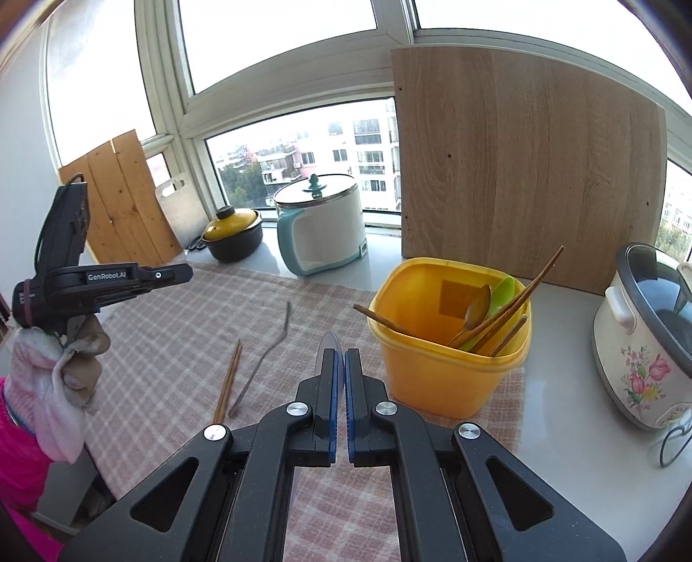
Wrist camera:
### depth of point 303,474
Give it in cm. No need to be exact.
24 cm

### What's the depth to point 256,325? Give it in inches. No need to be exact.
17 in

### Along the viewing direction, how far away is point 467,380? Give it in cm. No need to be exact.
19 cm

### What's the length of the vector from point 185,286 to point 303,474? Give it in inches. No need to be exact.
21 in

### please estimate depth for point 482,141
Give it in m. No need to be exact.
0.34 m

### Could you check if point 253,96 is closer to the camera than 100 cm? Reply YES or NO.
YES

